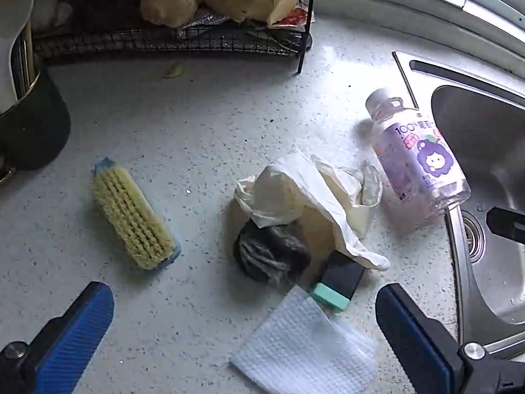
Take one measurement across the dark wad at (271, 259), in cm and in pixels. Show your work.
Actual span ~ 4.0 cm
Endpoints: (270, 283), (274, 226)
Span in the image = sqrt((274 - 270)**2 + (283 - 226)**2) = 57 px
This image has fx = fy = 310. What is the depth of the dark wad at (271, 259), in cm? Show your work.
Distance = focal length * actual span / span in the image = 310 * 4.0 / 57 = 21.8 cm
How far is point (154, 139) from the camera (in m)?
0.287
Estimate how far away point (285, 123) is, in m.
0.303
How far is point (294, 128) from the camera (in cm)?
30.0
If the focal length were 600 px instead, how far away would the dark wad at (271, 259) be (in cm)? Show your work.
Distance = focal length * actual span / span in the image = 600 * 4.0 / 57 = 42.1 cm
